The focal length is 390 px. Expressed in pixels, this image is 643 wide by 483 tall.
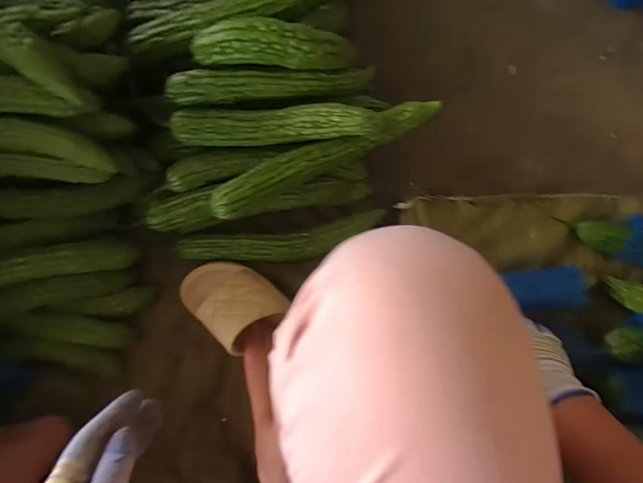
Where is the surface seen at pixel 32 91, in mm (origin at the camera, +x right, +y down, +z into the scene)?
(-320, -166, 441)

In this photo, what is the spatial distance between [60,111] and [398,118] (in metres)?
0.394

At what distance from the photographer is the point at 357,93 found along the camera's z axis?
52.7cm

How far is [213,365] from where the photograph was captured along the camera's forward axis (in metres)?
0.590

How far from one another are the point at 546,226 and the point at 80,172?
2.037 ft

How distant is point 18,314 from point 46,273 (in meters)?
0.075

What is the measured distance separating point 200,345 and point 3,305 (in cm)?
25.8

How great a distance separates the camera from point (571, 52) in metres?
0.581

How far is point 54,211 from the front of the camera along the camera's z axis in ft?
1.745

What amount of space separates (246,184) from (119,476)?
0.311m

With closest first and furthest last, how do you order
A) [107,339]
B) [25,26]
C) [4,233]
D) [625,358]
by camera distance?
[25,26]
[625,358]
[4,233]
[107,339]

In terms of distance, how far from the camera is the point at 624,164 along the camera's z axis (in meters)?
0.567

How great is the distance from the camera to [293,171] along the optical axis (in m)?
0.480

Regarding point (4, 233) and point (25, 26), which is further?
point (4, 233)

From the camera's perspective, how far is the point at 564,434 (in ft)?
1.200

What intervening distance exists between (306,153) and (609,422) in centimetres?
41.8

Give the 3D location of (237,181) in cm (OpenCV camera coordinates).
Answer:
(-10.2, -7.3, 48.1)

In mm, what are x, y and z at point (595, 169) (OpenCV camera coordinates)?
(399, -105, 573)

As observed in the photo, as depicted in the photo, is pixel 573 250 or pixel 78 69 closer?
pixel 78 69

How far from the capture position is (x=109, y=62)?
0.516 m

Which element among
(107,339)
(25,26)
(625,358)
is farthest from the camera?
(107,339)

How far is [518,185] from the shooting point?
0.571m

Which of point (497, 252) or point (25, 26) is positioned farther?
point (497, 252)
